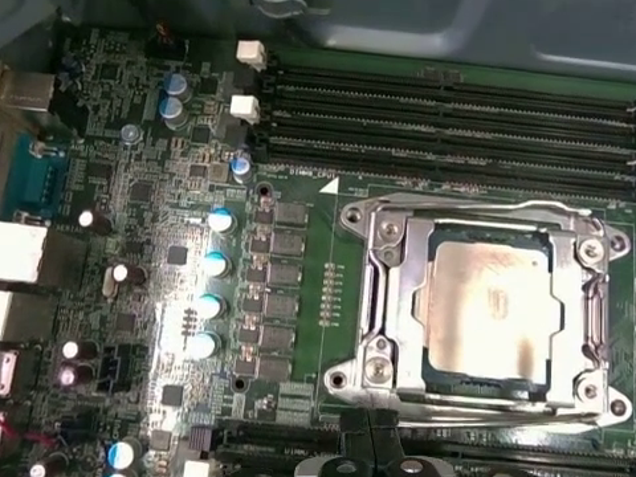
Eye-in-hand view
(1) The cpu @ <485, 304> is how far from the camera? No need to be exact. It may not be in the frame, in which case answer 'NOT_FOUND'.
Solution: about 17 centimetres
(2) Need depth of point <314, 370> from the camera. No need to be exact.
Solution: about 17 centimetres
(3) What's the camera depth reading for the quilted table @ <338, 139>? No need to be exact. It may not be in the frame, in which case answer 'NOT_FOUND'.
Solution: NOT_FOUND
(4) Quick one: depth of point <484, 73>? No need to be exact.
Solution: about 19 centimetres
